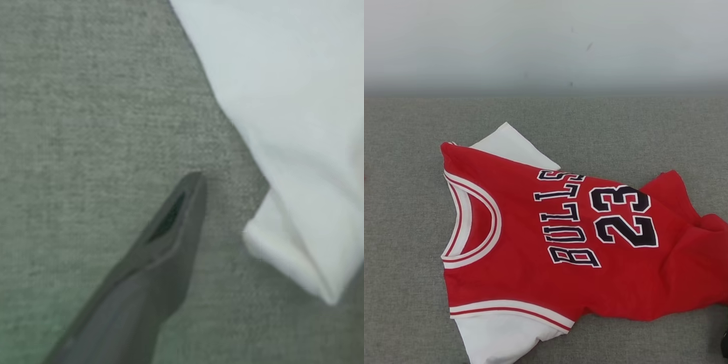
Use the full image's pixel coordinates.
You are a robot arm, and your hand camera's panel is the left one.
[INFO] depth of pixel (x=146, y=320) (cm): 8.1
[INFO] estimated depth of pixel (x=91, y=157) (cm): 12.7
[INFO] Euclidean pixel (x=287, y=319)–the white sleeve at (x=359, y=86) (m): 0.068
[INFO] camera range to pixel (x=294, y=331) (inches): 4.5
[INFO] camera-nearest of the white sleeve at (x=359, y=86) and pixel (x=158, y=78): white sleeve at (x=359, y=86)
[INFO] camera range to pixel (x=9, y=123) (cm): 12.8
